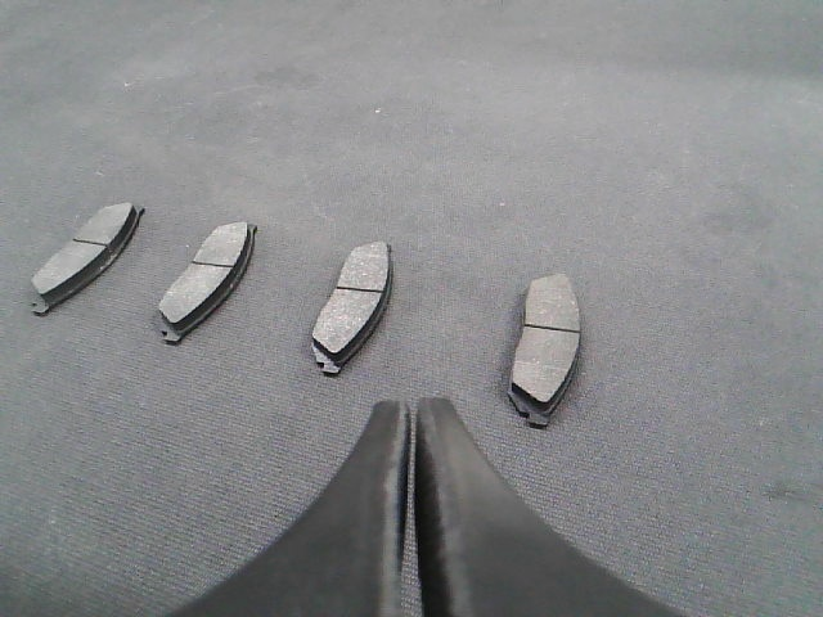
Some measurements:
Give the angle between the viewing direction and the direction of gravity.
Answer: 43 deg
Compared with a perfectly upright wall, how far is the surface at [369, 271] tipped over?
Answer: 89 deg
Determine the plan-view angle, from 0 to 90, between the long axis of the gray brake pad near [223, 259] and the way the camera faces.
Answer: 21 deg
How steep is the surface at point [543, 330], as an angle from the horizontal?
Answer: 3 deg
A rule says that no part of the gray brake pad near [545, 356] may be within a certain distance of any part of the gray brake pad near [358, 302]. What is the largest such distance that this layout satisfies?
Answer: 0.087 m
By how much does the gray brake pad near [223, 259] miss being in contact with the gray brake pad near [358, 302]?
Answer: 0.072 m
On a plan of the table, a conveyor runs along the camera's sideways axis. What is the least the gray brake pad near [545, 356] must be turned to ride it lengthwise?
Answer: 75 deg
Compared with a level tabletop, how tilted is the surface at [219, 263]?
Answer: 0 deg
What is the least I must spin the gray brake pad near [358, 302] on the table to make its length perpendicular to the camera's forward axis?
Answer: 74 deg
